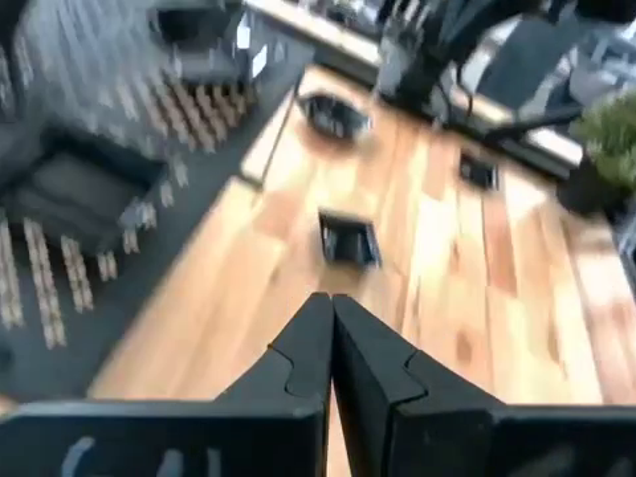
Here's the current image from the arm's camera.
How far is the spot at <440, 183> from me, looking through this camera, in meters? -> Approximately 0.605m
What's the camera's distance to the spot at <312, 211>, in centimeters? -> Approximately 46.9cm
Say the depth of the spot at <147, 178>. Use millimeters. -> Approximately 203mm
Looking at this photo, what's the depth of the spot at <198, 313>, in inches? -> Approximately 13.3in
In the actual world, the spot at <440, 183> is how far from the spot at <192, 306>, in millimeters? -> Approximately 400mm
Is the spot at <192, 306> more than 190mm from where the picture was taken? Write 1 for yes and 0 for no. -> 1
